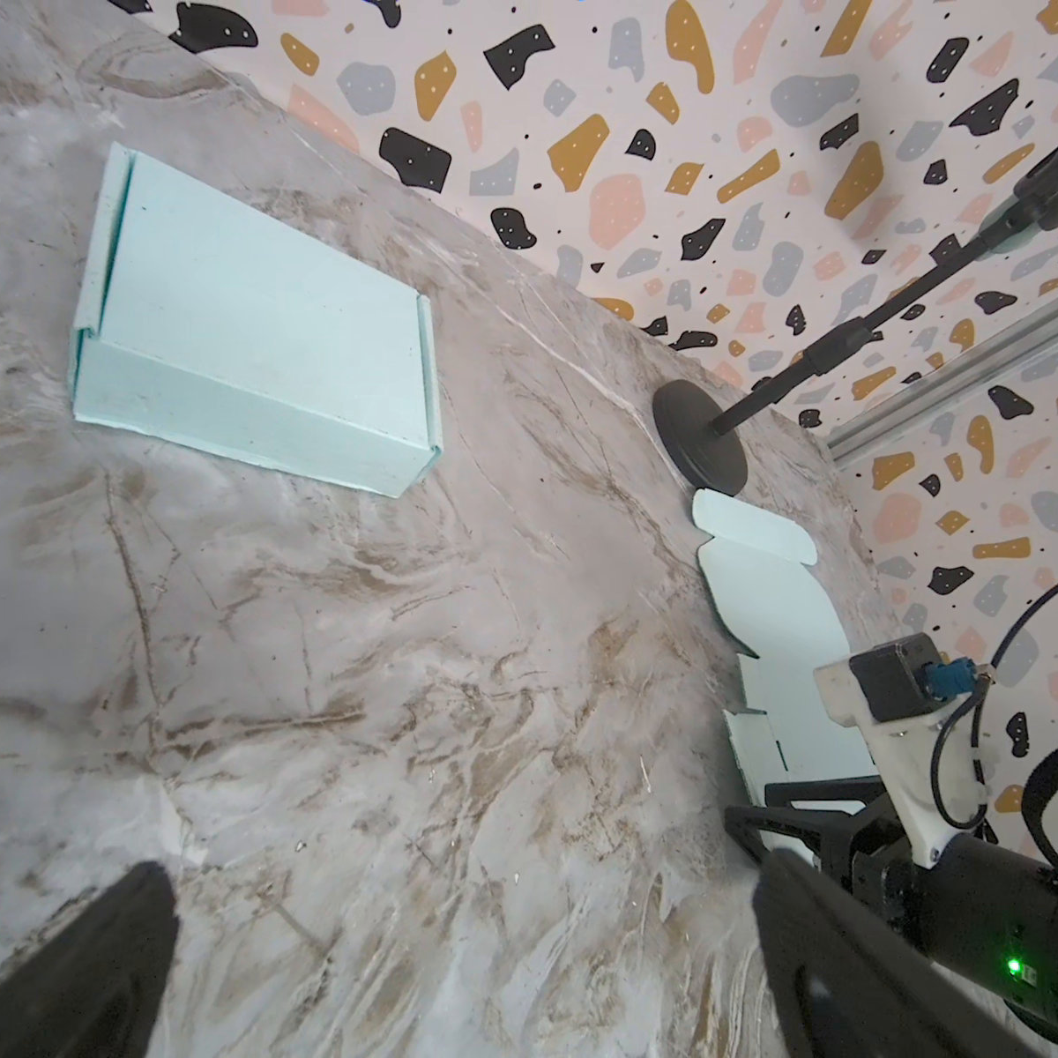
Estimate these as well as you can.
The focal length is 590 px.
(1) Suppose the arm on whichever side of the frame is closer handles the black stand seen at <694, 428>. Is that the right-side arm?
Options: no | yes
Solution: yes
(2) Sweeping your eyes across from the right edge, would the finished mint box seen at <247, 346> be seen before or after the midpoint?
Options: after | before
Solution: after
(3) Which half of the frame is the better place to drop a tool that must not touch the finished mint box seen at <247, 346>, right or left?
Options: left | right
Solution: right
